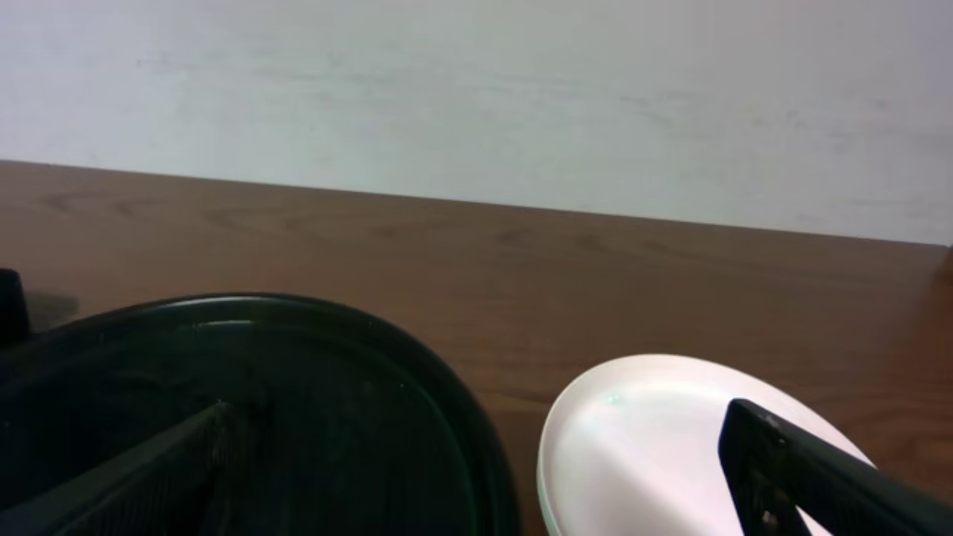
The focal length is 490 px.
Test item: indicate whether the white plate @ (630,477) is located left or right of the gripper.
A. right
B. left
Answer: A
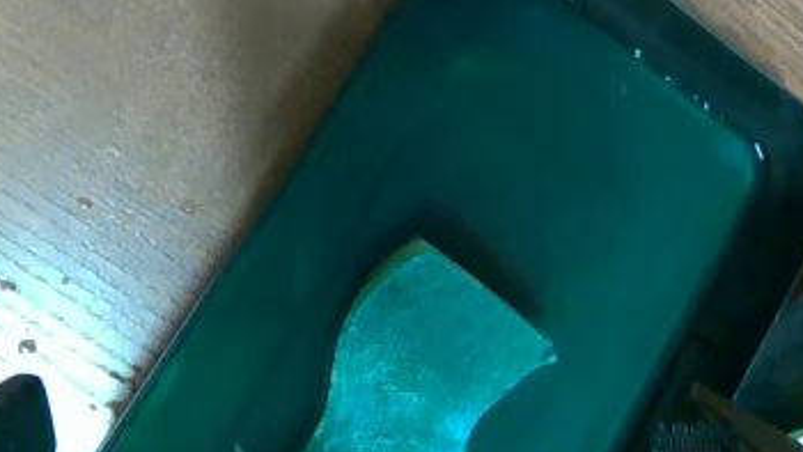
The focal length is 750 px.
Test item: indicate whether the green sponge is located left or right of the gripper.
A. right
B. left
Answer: A
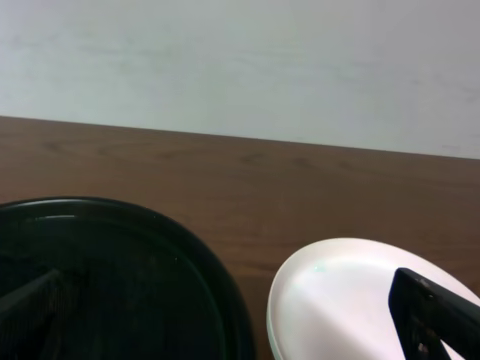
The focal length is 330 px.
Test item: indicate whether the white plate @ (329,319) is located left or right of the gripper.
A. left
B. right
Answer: B
